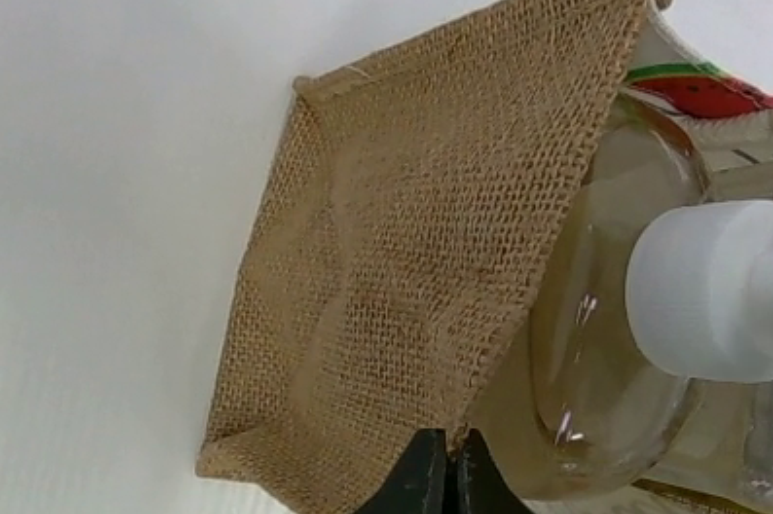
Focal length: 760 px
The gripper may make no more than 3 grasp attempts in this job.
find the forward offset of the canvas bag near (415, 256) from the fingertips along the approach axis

About 4 cm

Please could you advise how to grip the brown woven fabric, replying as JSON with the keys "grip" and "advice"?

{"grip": "gentle pinch", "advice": "Pinch the fabric at its edge and lift slowly so that it does not snag or tip what is beside it."}

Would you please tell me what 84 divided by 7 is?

It is 12

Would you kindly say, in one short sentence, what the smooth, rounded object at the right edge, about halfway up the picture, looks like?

It looks like a white plastic cap.

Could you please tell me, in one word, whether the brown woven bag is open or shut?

Open

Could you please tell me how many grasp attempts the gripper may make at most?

The gripper may make at most 3 grasp attempts.

